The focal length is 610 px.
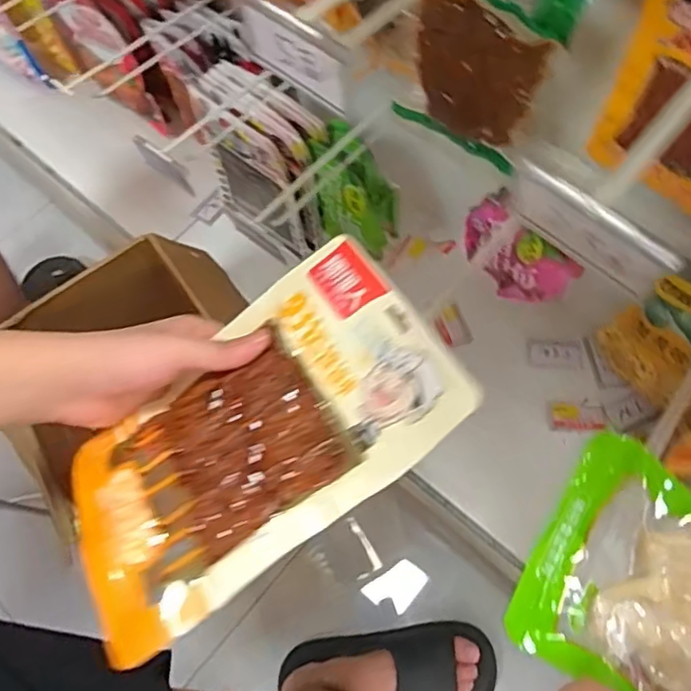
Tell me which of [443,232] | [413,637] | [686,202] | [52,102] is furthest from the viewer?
[52,102]

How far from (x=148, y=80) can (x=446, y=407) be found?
3.100 ft

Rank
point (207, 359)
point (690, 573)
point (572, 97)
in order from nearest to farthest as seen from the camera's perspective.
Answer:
1. point (690, 573)
2. point (207, 359)
3. point (572, 97)

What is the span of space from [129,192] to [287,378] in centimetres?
80.5

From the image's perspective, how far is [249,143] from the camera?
0.75 m

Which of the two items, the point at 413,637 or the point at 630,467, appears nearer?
the point at 630,467

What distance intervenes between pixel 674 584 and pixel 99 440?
388 mm

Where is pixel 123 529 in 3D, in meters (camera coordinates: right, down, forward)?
(-0.136, 0.113, 0.397)

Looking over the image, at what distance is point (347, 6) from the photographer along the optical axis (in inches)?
26.50

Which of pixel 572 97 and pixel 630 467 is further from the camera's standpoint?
pixel 572 97

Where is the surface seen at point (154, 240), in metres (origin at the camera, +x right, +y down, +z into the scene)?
(-0.226, -0.127, 0.730)

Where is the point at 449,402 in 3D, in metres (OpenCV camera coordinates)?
(0.063, 0.033, 0.364)

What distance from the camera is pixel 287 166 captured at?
2.515 ft

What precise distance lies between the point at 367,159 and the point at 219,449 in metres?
0.44

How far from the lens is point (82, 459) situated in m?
0.46

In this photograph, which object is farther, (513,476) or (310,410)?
(513,476)

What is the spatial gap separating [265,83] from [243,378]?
46.2cm

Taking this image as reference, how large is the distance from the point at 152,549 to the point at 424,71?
0.46 metres

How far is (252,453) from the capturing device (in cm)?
39.5

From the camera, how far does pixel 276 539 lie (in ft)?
1.21

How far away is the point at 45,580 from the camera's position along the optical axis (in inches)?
38.00

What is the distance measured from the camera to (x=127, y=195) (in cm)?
108.4

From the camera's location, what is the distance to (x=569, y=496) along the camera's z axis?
39.0 cm
